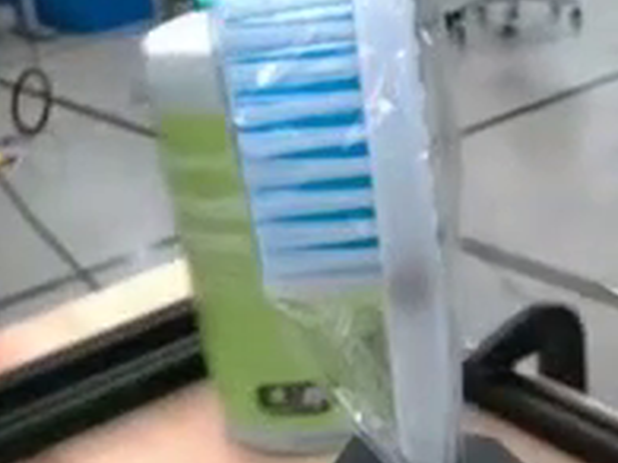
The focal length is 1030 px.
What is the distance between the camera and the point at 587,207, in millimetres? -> 3123 millimetres
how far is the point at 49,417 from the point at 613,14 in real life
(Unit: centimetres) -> 507.6 centimetres
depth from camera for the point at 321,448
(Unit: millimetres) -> 517 millimetres
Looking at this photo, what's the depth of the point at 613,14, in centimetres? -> 521.1 centimetres
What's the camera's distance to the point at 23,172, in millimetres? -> 4136 millimetres
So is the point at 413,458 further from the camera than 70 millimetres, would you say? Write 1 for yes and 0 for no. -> 1
